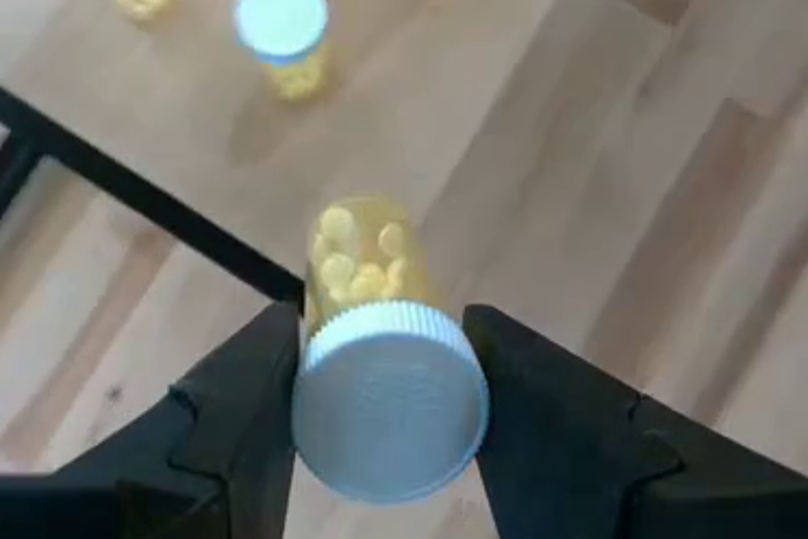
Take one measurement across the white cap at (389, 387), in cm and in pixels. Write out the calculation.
Real size ≈ 2.7 cm
Opposite edges: (389, 303), (389, 503)
Apparent size = 503 - 303 = 200 px
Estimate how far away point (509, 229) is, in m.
0.401
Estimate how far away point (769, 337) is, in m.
0.389
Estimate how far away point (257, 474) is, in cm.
6.7
